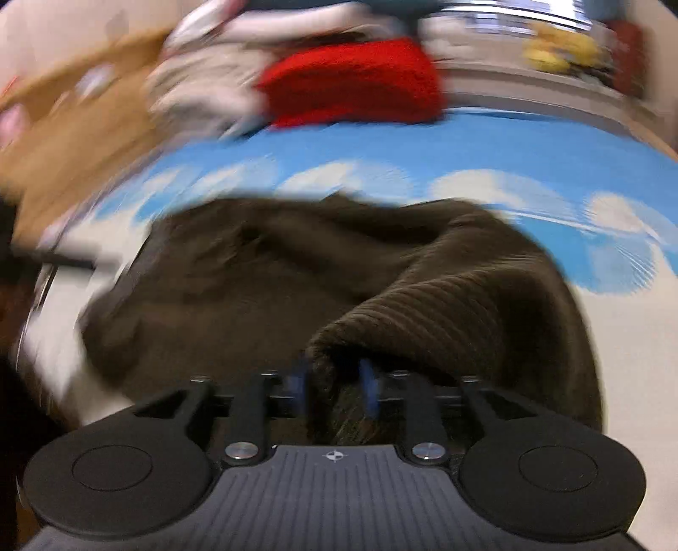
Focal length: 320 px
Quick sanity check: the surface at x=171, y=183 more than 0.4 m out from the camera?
Yes.

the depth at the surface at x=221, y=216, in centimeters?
54.2

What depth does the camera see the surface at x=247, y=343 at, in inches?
13.4

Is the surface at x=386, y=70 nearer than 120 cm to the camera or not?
Yes.

